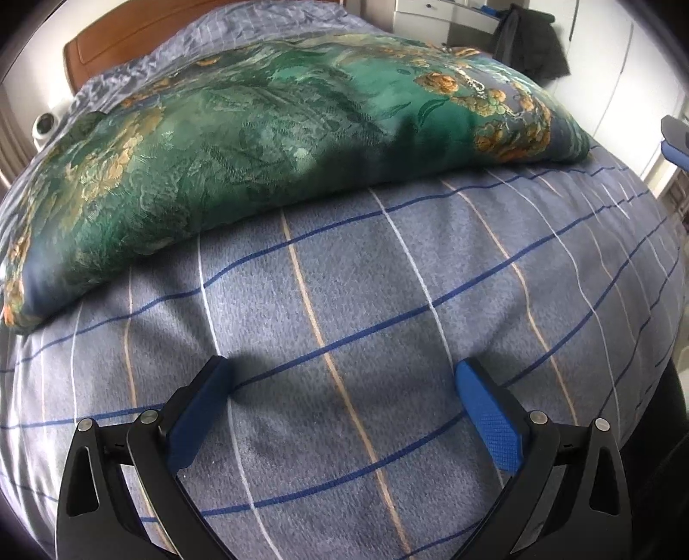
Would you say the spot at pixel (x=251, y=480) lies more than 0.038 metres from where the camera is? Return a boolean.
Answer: true
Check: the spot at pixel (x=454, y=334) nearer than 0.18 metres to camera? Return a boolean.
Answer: true
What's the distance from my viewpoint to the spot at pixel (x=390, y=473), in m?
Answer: 0.079
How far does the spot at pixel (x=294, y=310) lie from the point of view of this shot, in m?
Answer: 0.108
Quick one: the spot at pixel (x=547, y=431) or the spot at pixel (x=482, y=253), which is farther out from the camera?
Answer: spot at pixel (x=482, y=253)
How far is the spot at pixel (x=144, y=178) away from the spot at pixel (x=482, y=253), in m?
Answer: 0.171
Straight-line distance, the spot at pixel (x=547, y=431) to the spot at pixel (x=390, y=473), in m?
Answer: 0.057
